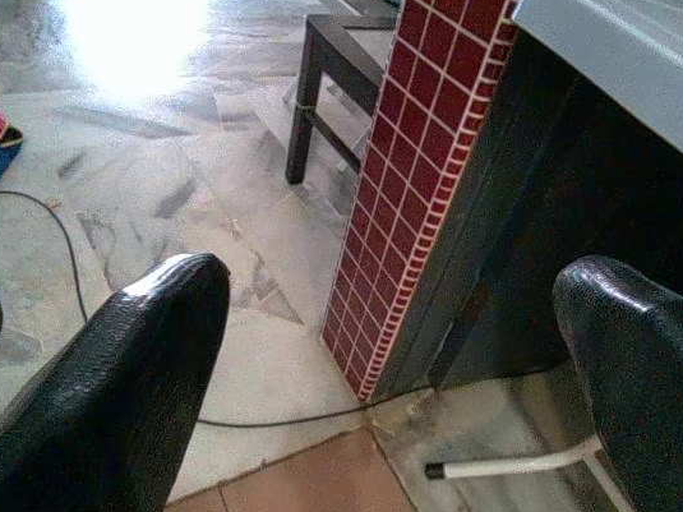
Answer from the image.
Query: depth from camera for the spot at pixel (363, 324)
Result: 80.3 cm.
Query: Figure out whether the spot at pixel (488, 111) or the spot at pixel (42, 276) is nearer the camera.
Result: The spot at pixel (488, 111).
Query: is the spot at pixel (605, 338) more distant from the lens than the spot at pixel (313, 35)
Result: Nope.
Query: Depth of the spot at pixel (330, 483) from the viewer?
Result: 78.6 cm.
